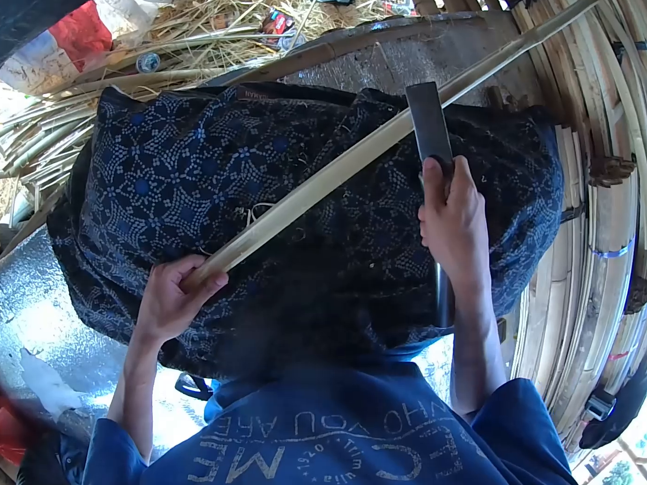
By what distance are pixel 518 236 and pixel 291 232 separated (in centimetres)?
26.9

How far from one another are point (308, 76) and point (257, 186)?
0.715 ft

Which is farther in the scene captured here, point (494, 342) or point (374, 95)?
point (374, 95)

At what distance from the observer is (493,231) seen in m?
0.28

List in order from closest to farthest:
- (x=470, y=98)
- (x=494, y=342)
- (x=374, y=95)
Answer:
1. (x=494, y=342)
2. (x=374, y=95)
3. (x=470, y=98)

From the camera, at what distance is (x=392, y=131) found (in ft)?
0.91

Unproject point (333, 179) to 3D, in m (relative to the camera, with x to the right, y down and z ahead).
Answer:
(0.010, -0.064, 0.286)

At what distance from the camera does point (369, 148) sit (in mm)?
281

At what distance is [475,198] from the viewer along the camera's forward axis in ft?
0.81

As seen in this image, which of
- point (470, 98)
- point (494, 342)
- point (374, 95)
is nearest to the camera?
point (494, 342)

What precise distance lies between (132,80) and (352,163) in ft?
2.48

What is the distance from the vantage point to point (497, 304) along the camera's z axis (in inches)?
12.89

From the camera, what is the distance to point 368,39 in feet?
1.25

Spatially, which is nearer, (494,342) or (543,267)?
(494,342)

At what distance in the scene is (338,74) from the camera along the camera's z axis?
0.40 metres

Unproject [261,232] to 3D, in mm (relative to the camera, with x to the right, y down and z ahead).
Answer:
(-66, -10, 298)

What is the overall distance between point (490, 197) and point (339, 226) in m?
0.18

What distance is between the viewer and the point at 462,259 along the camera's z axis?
0.24m

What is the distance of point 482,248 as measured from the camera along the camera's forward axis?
24.6 cm

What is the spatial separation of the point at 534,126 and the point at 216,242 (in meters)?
0.44

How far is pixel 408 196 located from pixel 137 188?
30.2cm

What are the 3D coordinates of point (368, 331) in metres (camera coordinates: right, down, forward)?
(0.058, 0.113, 0.351)

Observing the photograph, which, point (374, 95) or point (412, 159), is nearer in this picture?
point (412, 159)
